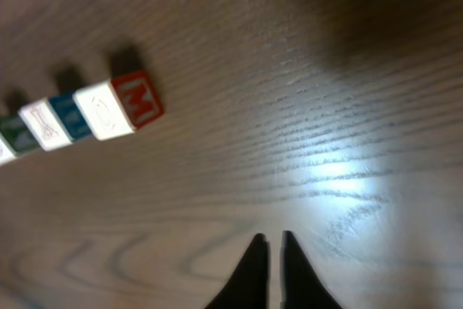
How wide does the hand have to open to take the block at (118, 103)? (in centimetres) Digits only.
2.9
